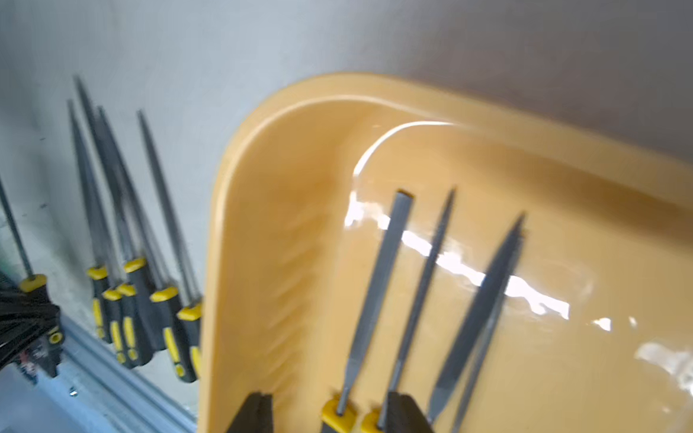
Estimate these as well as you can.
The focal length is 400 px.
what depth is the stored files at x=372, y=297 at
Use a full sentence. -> The scene depth at the stored files at x=372, y=297 is 17.8 centimeters.
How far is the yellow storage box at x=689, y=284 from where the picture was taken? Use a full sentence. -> The image puts the yellow storage box at x=689, y=284 at a depth of 12.4 centimeters.
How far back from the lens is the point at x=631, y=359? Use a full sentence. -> In camera coordinates, the point at x=631, y=359 has a depth of 13.9 centimeters.
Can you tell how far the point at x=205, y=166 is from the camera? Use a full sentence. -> The camera is separated from the point at x=205, y=166 by 21.3 centimeters.
